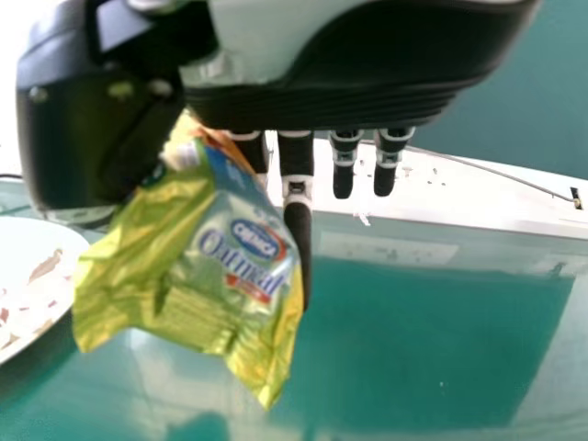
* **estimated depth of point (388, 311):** 0.254 m
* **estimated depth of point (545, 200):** 0.521 m
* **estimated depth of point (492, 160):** 0.558 m
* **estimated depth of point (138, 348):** 0.185 m
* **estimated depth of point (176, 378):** 0.170 m
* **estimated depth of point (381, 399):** 0.175 m
